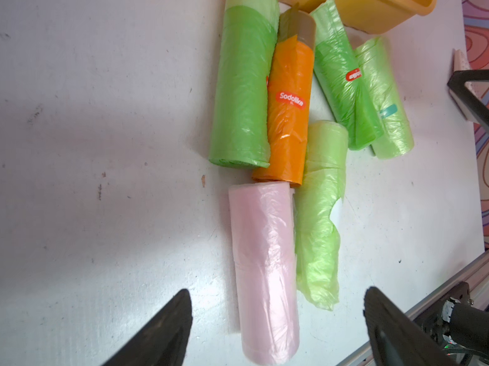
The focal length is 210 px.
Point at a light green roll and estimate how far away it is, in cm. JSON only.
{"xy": [392, 145], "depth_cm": 26.6}
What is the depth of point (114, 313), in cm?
14.3
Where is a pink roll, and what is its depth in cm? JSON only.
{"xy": [261, 207], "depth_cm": 15.6}
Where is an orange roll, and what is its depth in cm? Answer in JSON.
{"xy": [290, 78], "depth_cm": 17.9}
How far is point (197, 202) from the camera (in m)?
0.174
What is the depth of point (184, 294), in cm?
9.2
